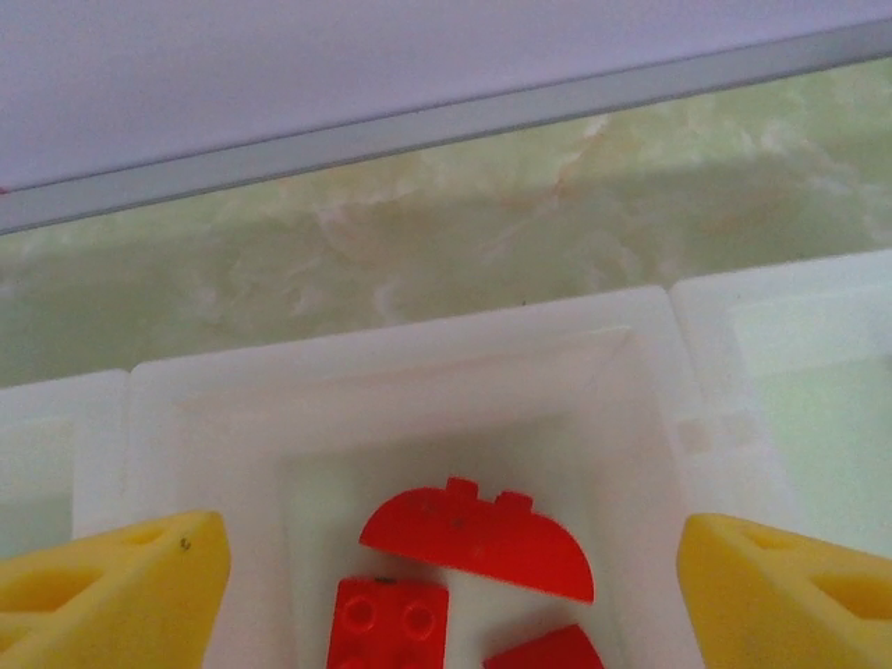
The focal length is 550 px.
> Would you say the red two-stud brick seen at column 392, row 627 is less than 11 centimeters from the gripper's fingertips? Return a boolean.
True
> Tell me the end-effector-frame translation to the red arched brick seen at column 474, row 537. Measure in centimeters. Reply in plain English.
About 0.6 centimeters to the right, 4.6 centimeters down and 3.2 centimeters forward.
